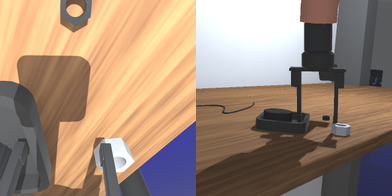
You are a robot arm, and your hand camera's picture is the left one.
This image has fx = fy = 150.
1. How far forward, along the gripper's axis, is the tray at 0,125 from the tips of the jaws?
0.9 cm.
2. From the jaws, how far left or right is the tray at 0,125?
5.3 cm to the left to line up with the tray at 0,125.
